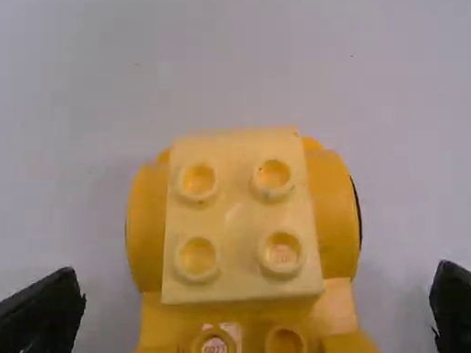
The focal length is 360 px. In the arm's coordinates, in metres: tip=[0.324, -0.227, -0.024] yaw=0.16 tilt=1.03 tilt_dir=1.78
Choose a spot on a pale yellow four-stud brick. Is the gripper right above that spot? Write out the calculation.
Pale yellow four-stud brick: at (239, 217)
Spot straight below the gripper: (255, 284)
Error right in the image ≈ -0.001 m
Error up in the image ≈ 0.008 m
Image right, in the arm's axes = (cos(yaw), sin(yaw)) = (cos(0.16), sin(0.16)) = (0.987, 0.159)
Image up, in the arm's axes = (-sin(yaw), cos(yaw)) = (-0.159, 0.987)
Move = error right * image right + error up * image up = -0.001 * (0.987, 0.159) + 0.008 * (-0.159, 0.987) = (-0.002, 0.008) m
Target = tip + move = (0.324, -0.227) + (-0.002, 0.008) = (0.322, -0.219) m
Length of the move = sqrt((-0.002)^2 + 0.008^2) = 0.008 m
Lined up (within 0.02 m)? 0.008 < 0.02, so yes
